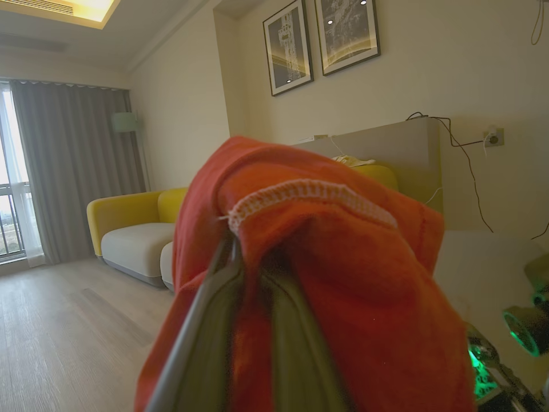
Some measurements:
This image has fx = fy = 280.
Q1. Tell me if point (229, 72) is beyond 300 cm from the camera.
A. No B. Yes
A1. A

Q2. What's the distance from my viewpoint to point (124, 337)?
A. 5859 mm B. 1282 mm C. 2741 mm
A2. B

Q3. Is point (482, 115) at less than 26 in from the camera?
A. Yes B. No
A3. B

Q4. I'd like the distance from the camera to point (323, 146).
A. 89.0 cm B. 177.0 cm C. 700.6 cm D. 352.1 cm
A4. B

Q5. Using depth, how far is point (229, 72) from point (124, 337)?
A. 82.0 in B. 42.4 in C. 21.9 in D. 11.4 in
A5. A

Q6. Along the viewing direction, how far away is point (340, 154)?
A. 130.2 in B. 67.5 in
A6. B

